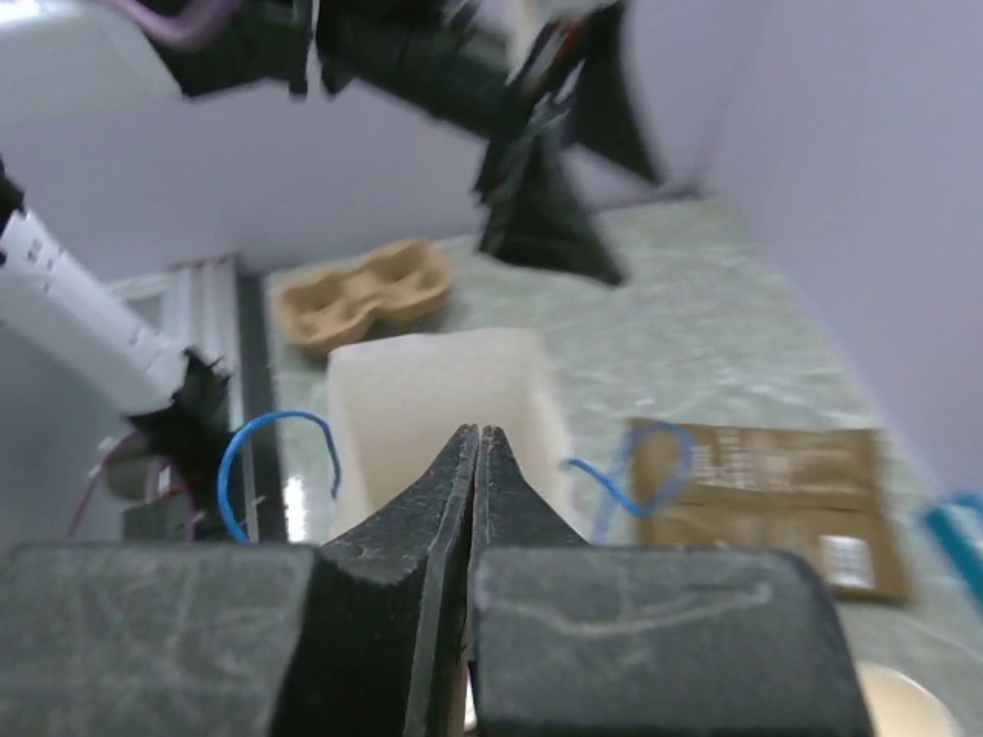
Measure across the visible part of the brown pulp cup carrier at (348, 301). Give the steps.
True span ≈ 21.9 cm
Endpoints: (282, 328), (447, 262)
Span in pixels = √((447 − 282)² + (328 − 262)²) = 178 px
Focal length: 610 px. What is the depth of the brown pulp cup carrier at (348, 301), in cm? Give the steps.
Distance = focal length × true span / span in pixels = 610 × 21.9 / 178 = 75.1 cm
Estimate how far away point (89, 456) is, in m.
0.676
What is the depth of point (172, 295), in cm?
80.6
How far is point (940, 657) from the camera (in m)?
0.591
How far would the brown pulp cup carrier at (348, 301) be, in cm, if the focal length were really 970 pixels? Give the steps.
Distance = focal length × true span / span in pixels = 970 × 21.9 / 178 = 119.3 cm
